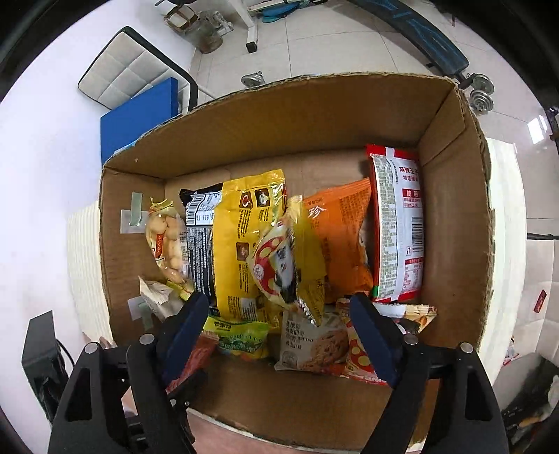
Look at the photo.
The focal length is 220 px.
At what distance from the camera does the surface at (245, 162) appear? I'd say 0.226 meters.
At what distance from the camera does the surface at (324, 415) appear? I'd say 0.136 meters.
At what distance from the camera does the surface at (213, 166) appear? I'd say 0.236 meters.
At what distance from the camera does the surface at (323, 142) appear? I'd say 0.177 meters.
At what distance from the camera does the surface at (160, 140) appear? I'd say 0.154 meters.
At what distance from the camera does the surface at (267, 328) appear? I'd say 0.180 meters.
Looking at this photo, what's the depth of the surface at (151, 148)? The depth is 0.165 meters.
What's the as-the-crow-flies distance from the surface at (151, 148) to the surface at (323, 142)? That's roughly 0.159 meters.
